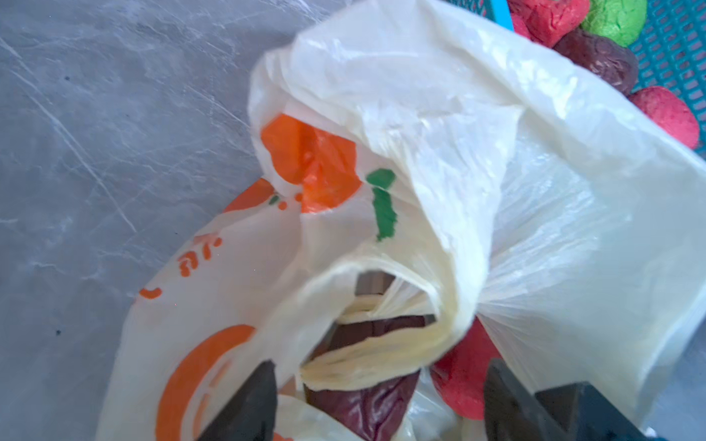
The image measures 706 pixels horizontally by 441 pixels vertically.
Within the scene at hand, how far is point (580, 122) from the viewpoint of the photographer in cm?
10.5

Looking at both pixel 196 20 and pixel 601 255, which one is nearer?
pixel 601 255

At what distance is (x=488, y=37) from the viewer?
0.099m

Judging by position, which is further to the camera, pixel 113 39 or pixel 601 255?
pixel 113 39

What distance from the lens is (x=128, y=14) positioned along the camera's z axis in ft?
0.904

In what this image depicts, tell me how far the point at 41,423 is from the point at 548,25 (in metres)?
0.435

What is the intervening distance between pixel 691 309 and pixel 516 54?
0.107 meters

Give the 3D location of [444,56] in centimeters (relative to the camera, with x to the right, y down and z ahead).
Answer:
(3.0, -5.1, 10.4)

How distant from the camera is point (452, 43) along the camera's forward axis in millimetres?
102

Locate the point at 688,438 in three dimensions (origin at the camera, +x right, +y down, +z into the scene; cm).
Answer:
(26.8, 16.2, 25.9)

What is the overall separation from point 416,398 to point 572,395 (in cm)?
12.8

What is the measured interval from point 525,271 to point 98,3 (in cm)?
35.6

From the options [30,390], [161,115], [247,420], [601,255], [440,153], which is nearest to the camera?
[247,420]

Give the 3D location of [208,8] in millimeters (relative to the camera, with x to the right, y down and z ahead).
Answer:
(-124, -172, 288)

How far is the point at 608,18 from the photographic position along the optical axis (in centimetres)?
28.6

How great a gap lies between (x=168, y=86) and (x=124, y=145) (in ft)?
0.175

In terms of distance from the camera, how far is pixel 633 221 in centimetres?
11.9

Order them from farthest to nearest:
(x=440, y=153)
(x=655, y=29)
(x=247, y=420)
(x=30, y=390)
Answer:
(x=655, y=29) → (x=30, y=390) → (x=440, y=153) → (x=247, y=420)

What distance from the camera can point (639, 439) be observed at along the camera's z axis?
0.394 ft

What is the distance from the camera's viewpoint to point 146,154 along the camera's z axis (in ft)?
0.822

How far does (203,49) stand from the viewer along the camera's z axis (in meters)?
0.278

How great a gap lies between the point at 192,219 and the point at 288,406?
139mm

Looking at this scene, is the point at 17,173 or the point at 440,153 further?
the point at 17,173
